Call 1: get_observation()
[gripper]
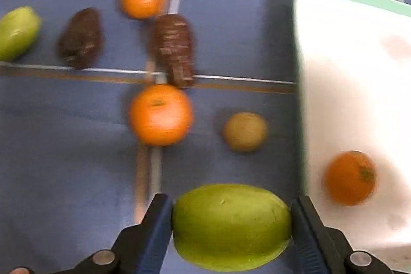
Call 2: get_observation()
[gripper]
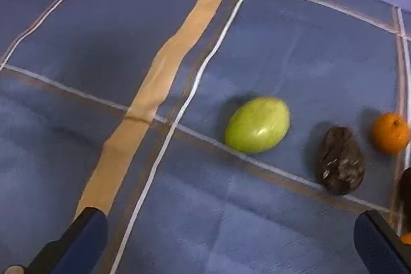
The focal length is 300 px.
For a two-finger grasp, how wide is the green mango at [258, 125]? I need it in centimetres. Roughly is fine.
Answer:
4cm.
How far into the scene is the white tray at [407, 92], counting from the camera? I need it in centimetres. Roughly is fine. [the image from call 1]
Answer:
23cm.
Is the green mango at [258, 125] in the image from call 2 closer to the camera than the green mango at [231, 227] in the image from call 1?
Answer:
No.
